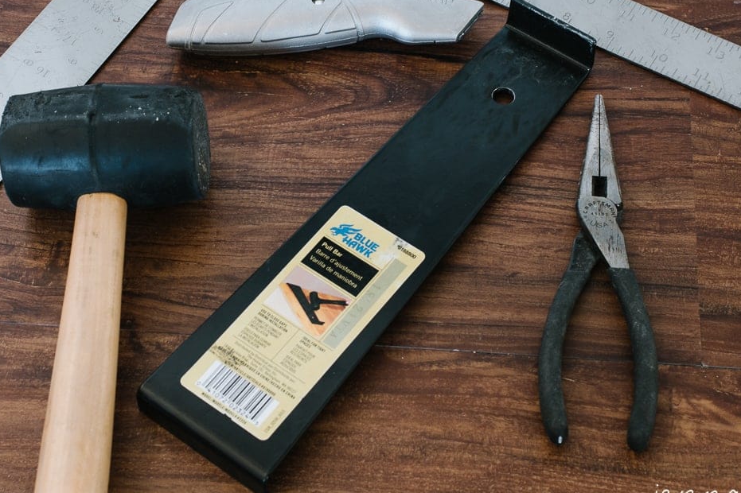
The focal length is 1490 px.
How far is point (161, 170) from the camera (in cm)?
75.0
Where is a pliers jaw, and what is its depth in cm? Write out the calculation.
Pixel: (602, 192)
Endpoints: (596, 95), (610, 266)
Span in the image = sqrt((610 - 596)**2 + (266 - 95)**2) = 172 px
True span ~ 9.0 cm
Depth = focal length * true span / span in the image = 1490 * 9.0 / 172 = 78.0 cm
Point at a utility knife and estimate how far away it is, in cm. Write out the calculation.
Pixel: (317, 17)
Endpoints: (171, 25), (482, 10)
Span in the image = sqrt((482 - 171)**2 + (25 - 10)**2) = 311 px
True span ~ 17.4 cm
Depth = focal length * true span / span in the image = 1490 * 17.4 / 311 = 83.4 cm
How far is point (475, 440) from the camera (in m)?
0.726
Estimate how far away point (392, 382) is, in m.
0.739
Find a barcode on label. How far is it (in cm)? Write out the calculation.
Pixel: (237, 393)
Endpoints: (205, 373), (270, 413)
Span in the image = sqrt((270 - 205)**2 + (413 - 373)**2) = 76 px
True span ~ 3.7 cm
Depth = focal length * true span / span in the image = 1490 * 3.7 / 76 = 72.5 cm
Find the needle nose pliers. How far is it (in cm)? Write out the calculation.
Pixel: (622, 281)
Endpoints: (600, 95), (632, 448)
Span in the image = sqrt((632 - 600)**2 + (448 - 95)**2) = 354 px
True span ~ 17.8 cm
Depth = focal length * true span / span in the image = 1490 * 17.8 / 354 = 74.9 cm
